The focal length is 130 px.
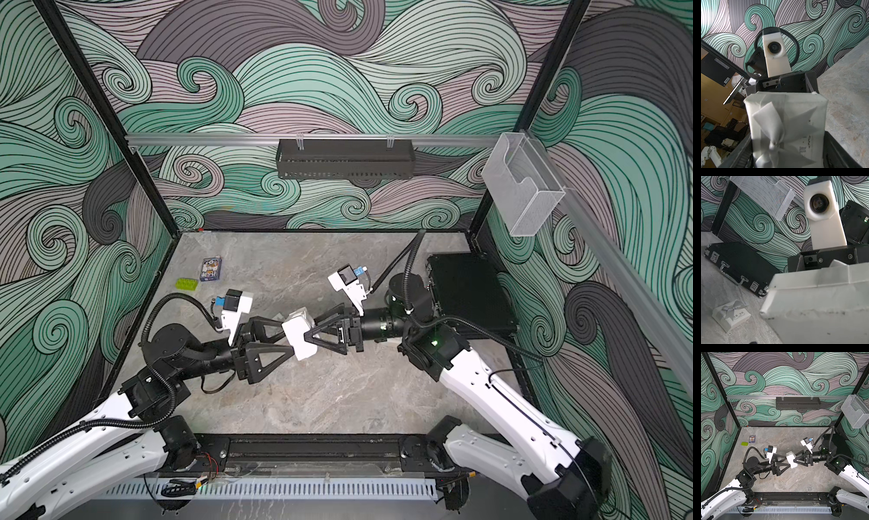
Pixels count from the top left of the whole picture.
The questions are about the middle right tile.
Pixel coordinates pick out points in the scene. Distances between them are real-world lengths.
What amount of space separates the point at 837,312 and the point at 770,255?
2.510 ft

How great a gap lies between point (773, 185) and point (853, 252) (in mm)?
616

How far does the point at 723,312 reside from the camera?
431 millimetres

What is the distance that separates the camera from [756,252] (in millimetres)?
784

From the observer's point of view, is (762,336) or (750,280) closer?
(762,336)

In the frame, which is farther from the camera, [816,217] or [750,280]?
[750,280]

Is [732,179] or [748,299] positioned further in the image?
[732,179]

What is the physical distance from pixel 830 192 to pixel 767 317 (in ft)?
0.427

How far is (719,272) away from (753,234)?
29.2cm

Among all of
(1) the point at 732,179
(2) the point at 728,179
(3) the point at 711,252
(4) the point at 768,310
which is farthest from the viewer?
(2) the point at 728,179

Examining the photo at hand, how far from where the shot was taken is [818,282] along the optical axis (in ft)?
0.270

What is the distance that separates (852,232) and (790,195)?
494 mm

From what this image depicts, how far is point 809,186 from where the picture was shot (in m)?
0.147

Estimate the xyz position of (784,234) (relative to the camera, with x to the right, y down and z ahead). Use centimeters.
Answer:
(0.6, -13.1, 77.2)

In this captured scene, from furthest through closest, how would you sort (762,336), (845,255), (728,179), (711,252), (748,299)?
(728,179) → (711,252) → (748,299) → (762,336) → (845,255)

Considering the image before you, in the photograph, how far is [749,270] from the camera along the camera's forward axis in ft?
2.022

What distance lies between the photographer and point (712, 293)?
1.715ft

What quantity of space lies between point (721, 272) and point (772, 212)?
1.079 ft

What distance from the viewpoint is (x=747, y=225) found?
0.844 m

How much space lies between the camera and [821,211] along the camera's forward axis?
0.502 feet

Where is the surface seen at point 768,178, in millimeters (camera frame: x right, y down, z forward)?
(-65, -354, 681)

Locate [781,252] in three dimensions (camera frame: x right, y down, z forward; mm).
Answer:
(-13, -35, 794)

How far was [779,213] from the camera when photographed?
0.677 m
